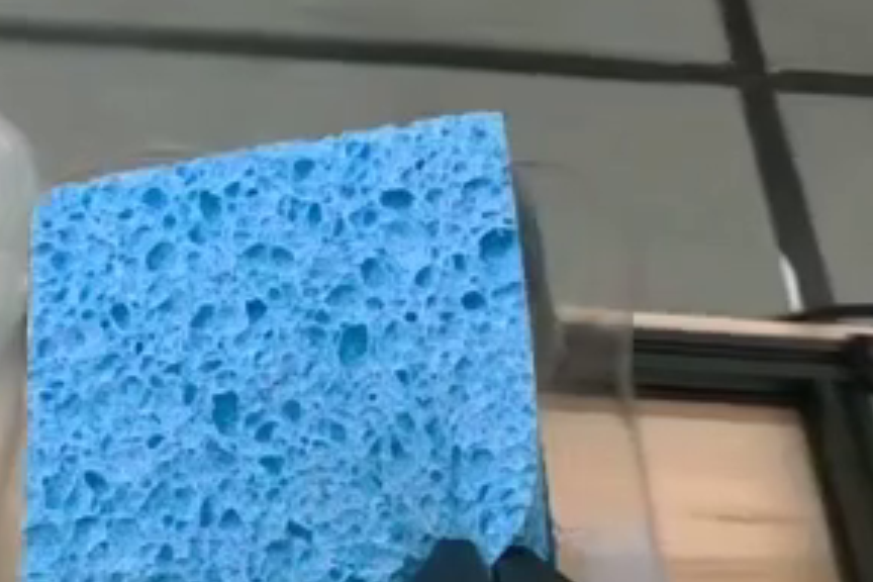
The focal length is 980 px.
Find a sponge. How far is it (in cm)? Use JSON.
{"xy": [286, 416], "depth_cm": 11.6}
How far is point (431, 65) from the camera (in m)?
1.835
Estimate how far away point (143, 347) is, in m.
0.122
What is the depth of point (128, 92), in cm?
181.7
